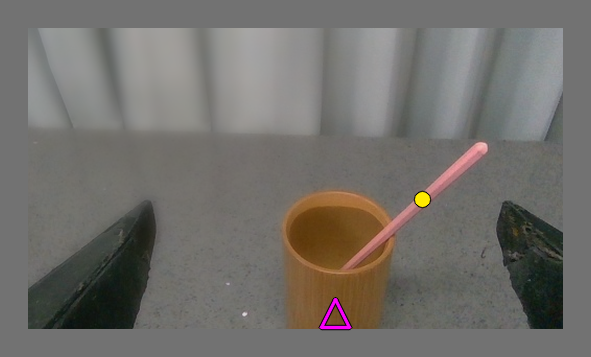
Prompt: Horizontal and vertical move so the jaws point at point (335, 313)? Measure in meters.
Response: Right 0.028 metres, down 0.198 metres.

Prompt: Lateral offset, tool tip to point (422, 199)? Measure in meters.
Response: Right 0.080 metres.

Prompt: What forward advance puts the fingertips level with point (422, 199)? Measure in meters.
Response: 0.128 metres.

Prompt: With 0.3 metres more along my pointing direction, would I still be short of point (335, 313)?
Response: No.

